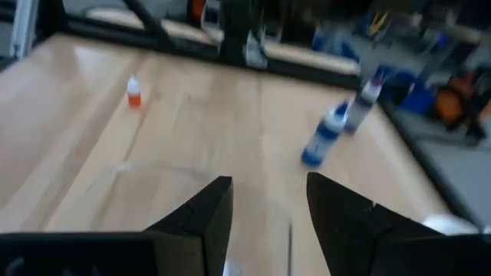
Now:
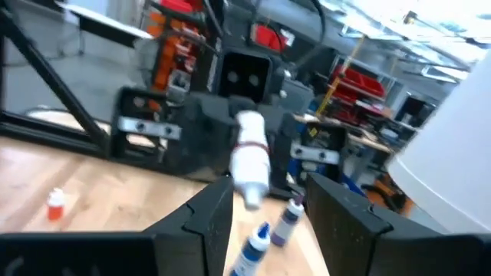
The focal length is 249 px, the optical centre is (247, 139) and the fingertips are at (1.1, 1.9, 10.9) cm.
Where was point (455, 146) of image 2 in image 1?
out of view
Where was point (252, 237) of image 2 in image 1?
[328, 116]
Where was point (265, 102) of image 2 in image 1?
out of view
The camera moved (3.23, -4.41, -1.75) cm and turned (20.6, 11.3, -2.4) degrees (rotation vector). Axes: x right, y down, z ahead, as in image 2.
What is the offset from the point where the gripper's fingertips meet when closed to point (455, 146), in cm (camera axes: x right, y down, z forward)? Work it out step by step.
Match in image 1: out of view, so can't triangulate
Depth by eye ≈ 17.1 cm
Right of the camera ≈ 14.5 cm
Down from the camera ≈ 0.4 cm
From the fingertips = (right, down, depth) − fingertips = (14.5, 0.4, 17.1) − (1.1, 1.9, 10.9) = (13.4, -1.5, 6.2) cm
Between the fingers? no
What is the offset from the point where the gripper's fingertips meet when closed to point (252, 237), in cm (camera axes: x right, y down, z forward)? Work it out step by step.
Match in image 1: (328, 116)
Lens distortion: small
Without the rotation = (328, 116) rotated by (-20.6, -11.3, 2.4) degrees = (277, 209)
Disparity in y = 209 − 237 = -28 px
Pixels from centre = 209 − 139 = 70 px
Depth = (focal length × move down − pixels from centre × move ahead) / disparity = (249 × (-4.41) − 70 × (-1.75)) / (-28) = (-1098.09 − (-122.5)) / (-28) = -975.59 / (-28) = 34.8 cm
Right of the camera = (x − centre x) × depth / focal length = (252 − 247) × 34.8 / 249 = 0.7 cm
Down from the camera = (y − centre y) × depth / focal length = (237 − 139) × 34.8 / 249 = 13.7 cm
From the fingertips = (right, down, depth) − fingertips = (0.7, 13.7, 34.8) − (1.1, 1.9, 10.9) = (-0.4, 11.8, 23.9) cm
Between the fingers? no
